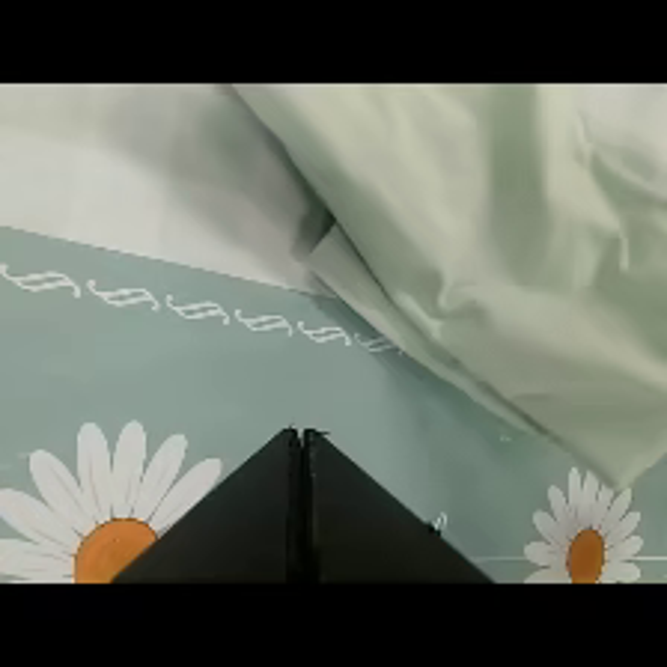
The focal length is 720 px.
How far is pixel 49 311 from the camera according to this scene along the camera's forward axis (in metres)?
0.293

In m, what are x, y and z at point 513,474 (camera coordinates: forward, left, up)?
(0.439, -0.125, -0.080)

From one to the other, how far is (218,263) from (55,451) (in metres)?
0.110

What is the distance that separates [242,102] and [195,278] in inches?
3.49

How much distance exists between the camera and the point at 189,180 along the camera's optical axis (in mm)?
326

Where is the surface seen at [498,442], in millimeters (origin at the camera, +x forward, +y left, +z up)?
(432, -114, -59)

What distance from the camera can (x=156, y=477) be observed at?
0.317m

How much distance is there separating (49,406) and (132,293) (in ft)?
0.194

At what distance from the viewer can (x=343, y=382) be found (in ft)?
1.220

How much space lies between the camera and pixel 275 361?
350 mm

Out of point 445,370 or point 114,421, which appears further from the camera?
point 445,370

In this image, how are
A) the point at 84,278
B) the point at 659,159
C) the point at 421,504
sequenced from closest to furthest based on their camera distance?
the point at 84,278 → the point at 421,504 → the point at 659,159

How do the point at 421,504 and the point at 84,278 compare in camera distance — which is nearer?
the point at 84,278

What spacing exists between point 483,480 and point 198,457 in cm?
18.5

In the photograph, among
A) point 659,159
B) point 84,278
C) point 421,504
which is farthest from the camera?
point 659,159

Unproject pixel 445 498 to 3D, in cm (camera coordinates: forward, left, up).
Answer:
(40.9, -7.7, -8.8)

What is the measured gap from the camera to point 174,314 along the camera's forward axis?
322 mm

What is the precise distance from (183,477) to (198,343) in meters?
0.061

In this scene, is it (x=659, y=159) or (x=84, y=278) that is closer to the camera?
(x=84, y=278)

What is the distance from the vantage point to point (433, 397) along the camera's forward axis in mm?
405

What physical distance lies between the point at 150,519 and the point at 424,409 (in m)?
0.164

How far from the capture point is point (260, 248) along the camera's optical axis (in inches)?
13.60

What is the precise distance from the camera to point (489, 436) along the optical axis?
16.87 inches
